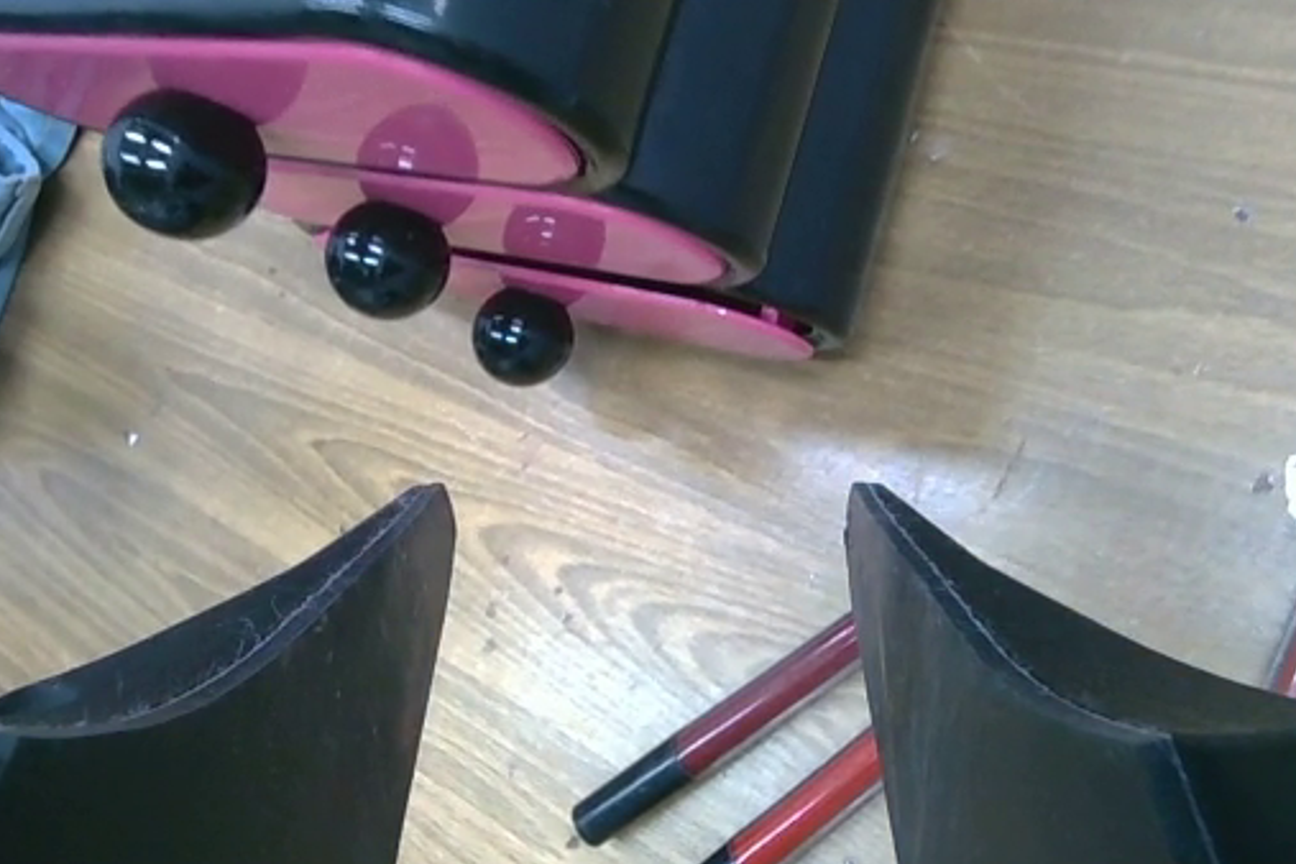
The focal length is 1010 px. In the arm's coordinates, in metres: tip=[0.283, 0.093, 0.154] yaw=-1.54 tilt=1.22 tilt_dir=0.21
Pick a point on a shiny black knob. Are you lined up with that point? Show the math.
Shiny black knob: pixel (182, 159)
Spot straight below the gripper: (901, 589)
Offset right in the picture ≈ -0.092 m
Offset up in the picture ≈ 0.073 m
Picture right, in the arm's axes = (cos(yaw), sin(yaw)) = (cos(-1.54), sin(-1.54)) = (0.031, -1.000)
Picture up, in the arm's axes = (-sin(yaw), cos(yaw)) = (1.000, 0.031)
Move = offset right * picture right + offset up * picture up = -0.092 * (0.031, -1.000) + 0.073 * (1.000, 0.031) = (0.070, 0.094) m
New position = tip + move = (0.283, 0.093) + (0.070, 0.094) = (0.353, 0.187) m
Distance to move = sqrt(0.070^2 + 0.094^2) = 0.117 m
Lined up (within 0.02 m)? 0.117 >= 0.02, so no
